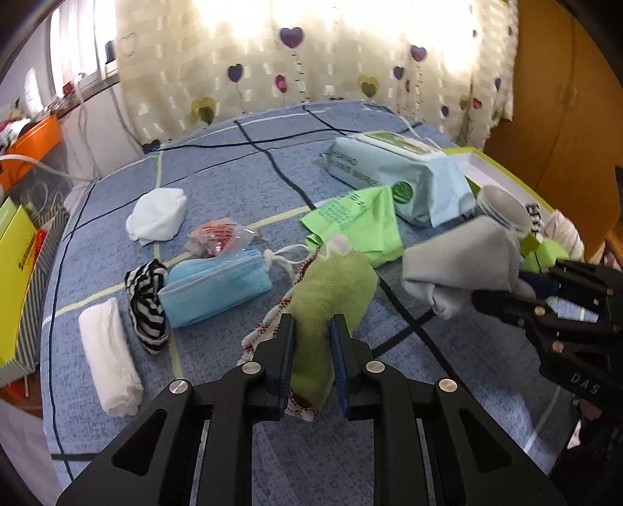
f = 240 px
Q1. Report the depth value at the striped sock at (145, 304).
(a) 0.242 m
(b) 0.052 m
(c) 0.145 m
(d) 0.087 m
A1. (c) 0.145 m

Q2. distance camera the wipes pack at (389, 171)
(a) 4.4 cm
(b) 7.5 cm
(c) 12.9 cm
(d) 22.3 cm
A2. (d) 22.3 cm

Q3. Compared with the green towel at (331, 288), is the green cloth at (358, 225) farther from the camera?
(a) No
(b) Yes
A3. (b) Yes

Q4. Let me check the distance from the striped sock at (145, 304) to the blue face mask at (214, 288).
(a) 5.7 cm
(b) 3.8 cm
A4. (a) 5.7 cm

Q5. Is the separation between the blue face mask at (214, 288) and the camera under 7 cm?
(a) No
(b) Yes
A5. (a) No

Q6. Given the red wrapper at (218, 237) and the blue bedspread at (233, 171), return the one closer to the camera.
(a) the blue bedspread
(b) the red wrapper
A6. (b) the red wrapper

